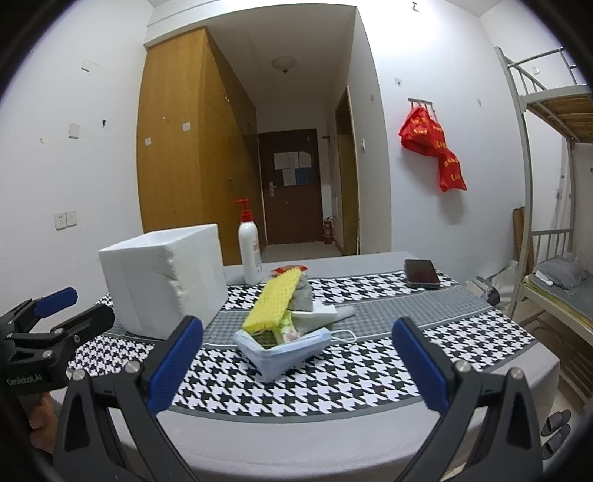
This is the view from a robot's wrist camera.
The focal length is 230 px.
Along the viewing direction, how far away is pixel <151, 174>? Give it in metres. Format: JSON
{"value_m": 1.41}
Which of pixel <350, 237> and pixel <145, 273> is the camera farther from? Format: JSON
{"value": "pixel <350, 237>"}
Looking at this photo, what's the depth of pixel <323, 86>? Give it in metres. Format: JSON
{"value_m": 2.74}
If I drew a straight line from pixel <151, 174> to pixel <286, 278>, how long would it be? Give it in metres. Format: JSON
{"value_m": 1.66}
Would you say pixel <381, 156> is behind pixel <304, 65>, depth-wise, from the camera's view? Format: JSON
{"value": false}
